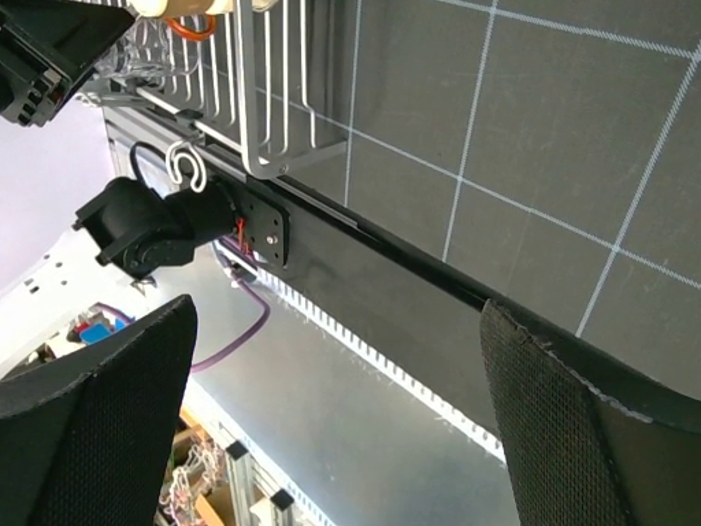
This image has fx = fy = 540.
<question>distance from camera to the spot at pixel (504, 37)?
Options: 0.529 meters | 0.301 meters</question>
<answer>0.301 meters</answer>
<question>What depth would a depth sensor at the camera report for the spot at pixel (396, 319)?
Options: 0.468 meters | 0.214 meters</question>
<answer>0.468 meters</answer>
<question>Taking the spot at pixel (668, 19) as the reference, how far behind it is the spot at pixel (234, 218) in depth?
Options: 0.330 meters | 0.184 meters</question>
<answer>0.330 meters</answer>
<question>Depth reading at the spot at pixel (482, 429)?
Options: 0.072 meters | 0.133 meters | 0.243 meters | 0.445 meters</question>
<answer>0.445 meters</answer>
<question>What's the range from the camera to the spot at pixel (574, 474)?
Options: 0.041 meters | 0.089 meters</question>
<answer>0.089 meters</answer>
